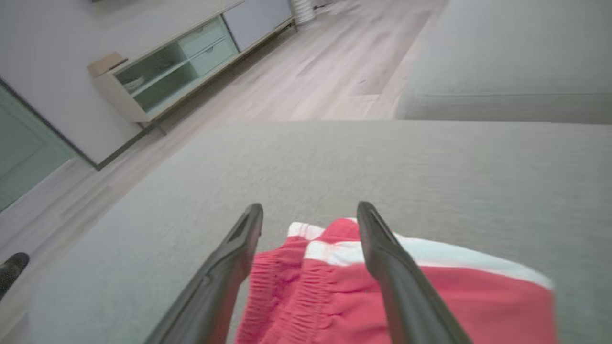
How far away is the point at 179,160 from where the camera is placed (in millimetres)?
465

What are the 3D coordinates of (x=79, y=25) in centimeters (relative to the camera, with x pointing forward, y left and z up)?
(151.3, 156.1, 114.7)

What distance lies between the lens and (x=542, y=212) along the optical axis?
0.524 ft

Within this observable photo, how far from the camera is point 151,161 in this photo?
1.532 meters

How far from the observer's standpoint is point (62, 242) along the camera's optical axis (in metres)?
1.238

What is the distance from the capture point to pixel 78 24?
4.954 ft

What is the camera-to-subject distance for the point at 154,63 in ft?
5.802

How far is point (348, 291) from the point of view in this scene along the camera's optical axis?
0.131m

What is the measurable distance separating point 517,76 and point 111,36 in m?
2.387

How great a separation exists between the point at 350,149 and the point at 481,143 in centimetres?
13.5

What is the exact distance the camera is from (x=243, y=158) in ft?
1.202

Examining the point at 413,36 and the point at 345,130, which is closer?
the point at 345,130

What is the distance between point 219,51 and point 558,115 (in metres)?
2.245

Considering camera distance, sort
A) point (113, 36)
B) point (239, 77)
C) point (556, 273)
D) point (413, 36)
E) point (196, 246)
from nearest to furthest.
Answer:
point (556, 273) < point (196, 246) < point (413, 36) < point (113, 36) < point (239, 77)

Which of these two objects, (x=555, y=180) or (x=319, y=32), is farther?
(x=319, y=32)

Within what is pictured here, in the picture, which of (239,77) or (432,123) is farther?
(239,77)

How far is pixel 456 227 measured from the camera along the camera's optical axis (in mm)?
172

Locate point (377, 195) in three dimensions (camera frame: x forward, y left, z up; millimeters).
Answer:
(219, -67, -4)

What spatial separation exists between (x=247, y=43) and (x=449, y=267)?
8.352 ft

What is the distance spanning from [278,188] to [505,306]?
0.723 ft

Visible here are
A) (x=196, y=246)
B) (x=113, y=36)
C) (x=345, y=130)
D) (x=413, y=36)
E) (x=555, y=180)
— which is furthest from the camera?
(x=113, y=36)

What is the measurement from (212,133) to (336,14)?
295.3cm

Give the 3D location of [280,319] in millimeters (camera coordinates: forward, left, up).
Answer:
(140, 15, -77)
